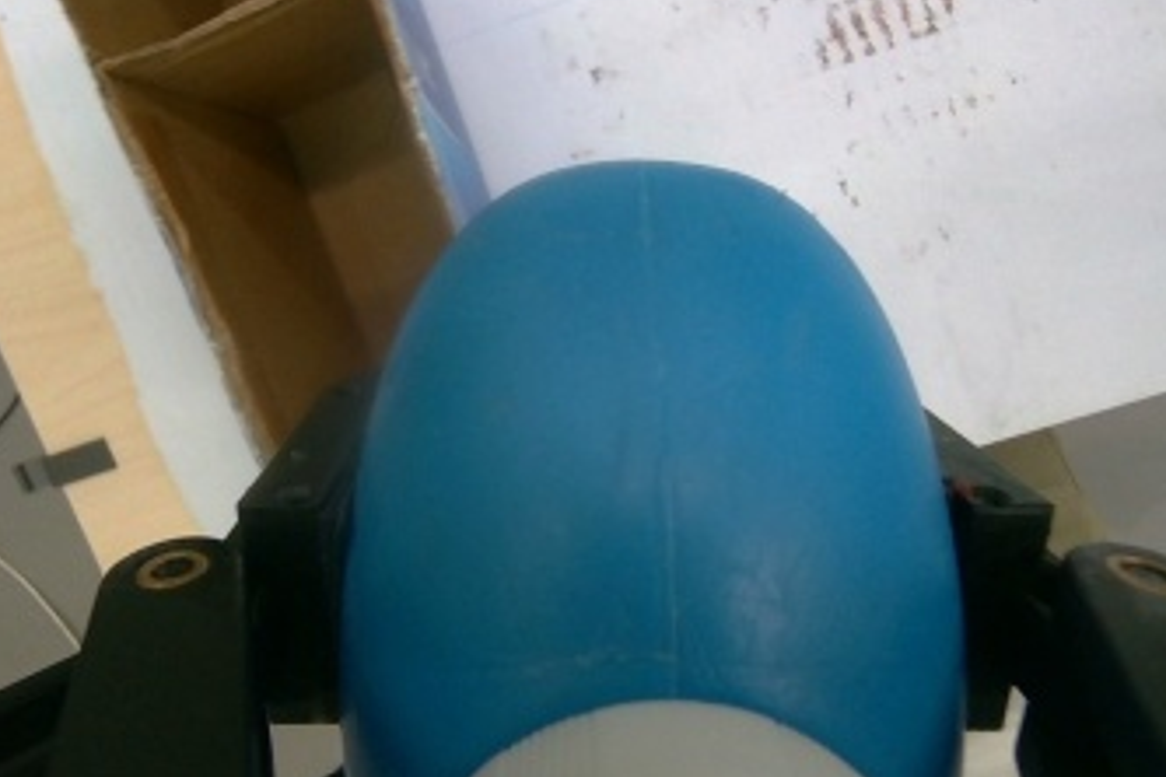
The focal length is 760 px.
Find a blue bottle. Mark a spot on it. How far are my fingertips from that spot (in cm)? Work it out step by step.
Where the fingertips would meet: pixel (597, 423), depth: about 11.4 cm
Blue bottle: pixel (649, 477), depth: about 6.6 cm
Ahead = object depth - fingertip depth = 6.6 - 11.4 = -4.8 cm
Right of the fingertips: about 0.1 cm
Down from the fingertips: about 0.2 cm
Distance = sqrt(ahead^2 + right^2 + down^2) = sqrt((-4.8)^2 + 0.1^2 + 0.2^2) = 4.8 cm
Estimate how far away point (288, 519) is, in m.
0.07
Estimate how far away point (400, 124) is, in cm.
39.7
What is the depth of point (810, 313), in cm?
7.8
